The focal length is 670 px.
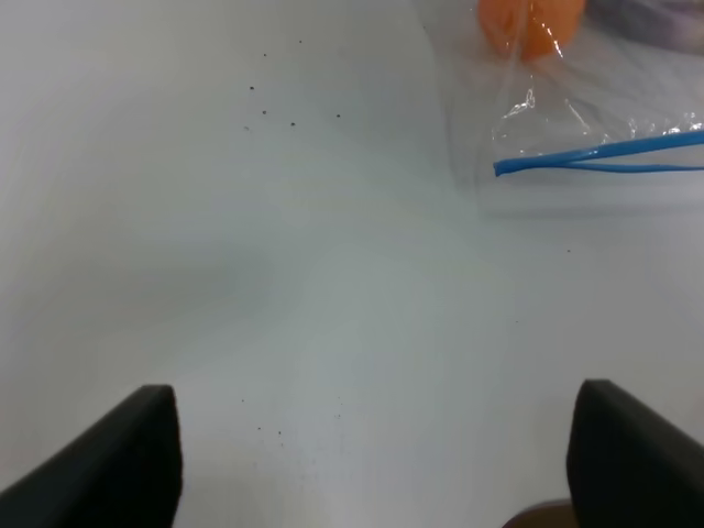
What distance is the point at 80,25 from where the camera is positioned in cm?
58.1

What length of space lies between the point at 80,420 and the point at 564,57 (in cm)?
43.8

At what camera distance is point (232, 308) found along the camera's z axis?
1.344 ft

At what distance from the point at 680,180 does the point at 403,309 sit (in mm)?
227

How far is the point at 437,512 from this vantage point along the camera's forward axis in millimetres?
332

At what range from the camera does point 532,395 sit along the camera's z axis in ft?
1.22

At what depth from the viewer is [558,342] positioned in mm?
392

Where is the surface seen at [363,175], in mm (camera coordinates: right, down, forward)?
(9, -61, 478)

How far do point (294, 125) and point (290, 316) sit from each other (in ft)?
0.56

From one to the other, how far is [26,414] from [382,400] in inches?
7.61

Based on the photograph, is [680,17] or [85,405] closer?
[85,405]

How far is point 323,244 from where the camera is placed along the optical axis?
0.44 metres

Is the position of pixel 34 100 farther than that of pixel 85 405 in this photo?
Yes

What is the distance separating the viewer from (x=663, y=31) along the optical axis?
55.5cm

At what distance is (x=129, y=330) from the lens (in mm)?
400

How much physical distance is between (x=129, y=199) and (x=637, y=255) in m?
0.34

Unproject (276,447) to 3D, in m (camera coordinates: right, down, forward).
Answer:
(-0.039, 0.099, 0.354)

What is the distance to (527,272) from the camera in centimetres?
42.5

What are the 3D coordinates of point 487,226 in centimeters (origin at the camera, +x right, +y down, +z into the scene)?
(9.2, -2.3, 45.0)

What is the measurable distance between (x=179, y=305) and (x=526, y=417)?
8.38 inches
